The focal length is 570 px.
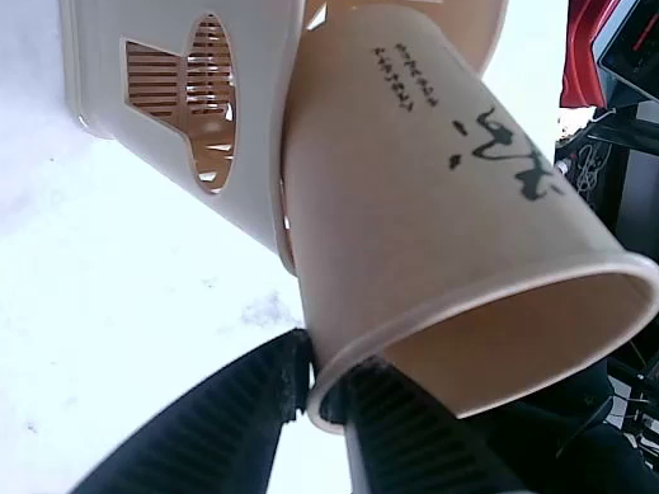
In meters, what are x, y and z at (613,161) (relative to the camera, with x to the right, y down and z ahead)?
(1.220, -0.365, 2.457)

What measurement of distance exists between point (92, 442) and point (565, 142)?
2.200 m

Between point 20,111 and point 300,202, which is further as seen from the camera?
point 20,111

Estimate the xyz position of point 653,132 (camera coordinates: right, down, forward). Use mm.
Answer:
(1216, -429, 2152)

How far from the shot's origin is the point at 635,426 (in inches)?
75.96

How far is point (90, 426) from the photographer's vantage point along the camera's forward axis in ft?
1.063

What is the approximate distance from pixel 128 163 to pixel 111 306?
7.8 centimetres

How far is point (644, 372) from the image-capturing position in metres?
1.834

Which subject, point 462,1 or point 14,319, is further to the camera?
point 14,319

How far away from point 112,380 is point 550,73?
42.4cm

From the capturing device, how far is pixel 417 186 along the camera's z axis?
4.47 inches

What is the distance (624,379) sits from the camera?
6.237 ft

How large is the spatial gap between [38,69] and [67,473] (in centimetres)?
22.2

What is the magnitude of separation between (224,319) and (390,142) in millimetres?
255

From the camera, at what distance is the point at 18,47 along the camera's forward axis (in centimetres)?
23.0

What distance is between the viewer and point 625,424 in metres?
1.965

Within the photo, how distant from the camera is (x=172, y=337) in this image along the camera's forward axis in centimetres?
33.5

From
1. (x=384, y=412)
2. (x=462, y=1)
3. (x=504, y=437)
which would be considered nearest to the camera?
(x=384, y=412)

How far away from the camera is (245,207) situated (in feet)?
0.553

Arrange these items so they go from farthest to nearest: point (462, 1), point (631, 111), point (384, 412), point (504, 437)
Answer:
point (631, 111) > point (504, 437) > point (462, 1) > point (384, 412)

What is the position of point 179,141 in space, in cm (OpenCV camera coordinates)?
(-5.1, -3.6, 19.8)

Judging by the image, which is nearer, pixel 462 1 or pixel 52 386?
pixel 462 1

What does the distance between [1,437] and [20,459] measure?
0.79 inches
